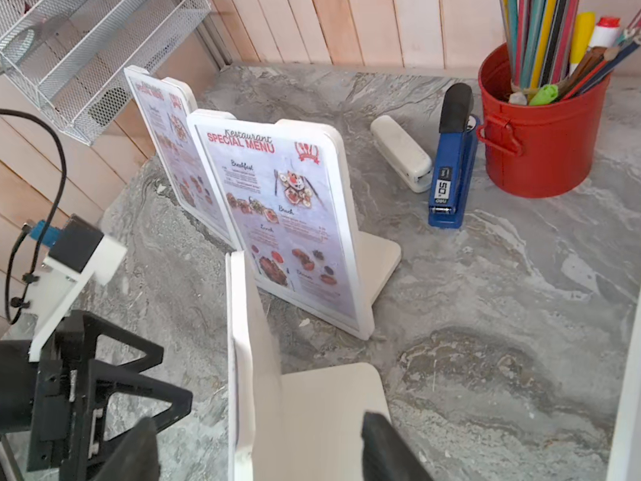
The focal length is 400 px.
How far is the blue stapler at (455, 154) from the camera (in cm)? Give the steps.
Actual span: about 15.4 cm
Opposite edges: (445, 227), (465, 84)
Span in pixels = sqrt((465 - 445)^2 + (227 - 84)^2) = 144 px
Distance from the camera = focal length * actual span / span in pixels = 400 * 15.4 / 144 = 42.8 cm
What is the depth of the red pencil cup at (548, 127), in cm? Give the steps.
Actual span: about 9.8 cm
Opposite edges: (484, 114), (595, 137)
Span in pixels = sqrt((595 - 484)^2 + (137 - 114)^2) = 113 px
Distance from the camera = focal length * actual span / span in pixels = 400 * 9.8 / 113 = 34.7 cm
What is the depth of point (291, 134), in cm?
30.0
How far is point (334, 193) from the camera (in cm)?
30.7
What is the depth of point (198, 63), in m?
0.85
